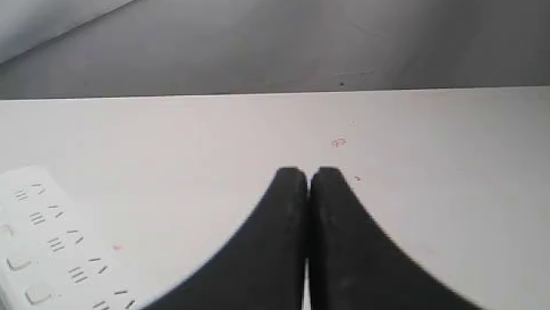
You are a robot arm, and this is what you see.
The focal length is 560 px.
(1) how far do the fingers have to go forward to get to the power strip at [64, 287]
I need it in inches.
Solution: 7.7 in
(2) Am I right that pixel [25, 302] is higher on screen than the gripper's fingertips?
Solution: no
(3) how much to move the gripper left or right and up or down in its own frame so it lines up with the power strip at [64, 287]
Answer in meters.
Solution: left: 0.152 m and down: 0.180 m
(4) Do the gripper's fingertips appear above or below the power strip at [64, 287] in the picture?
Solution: above
